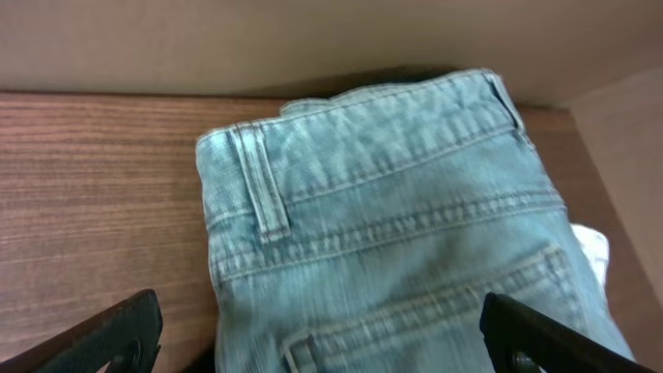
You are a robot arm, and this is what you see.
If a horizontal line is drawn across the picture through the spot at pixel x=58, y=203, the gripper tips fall below it.
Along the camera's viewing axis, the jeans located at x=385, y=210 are 14.5 cm out.
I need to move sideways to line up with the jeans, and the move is 2.4 cm to the right.
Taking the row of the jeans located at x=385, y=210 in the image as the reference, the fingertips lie below it.
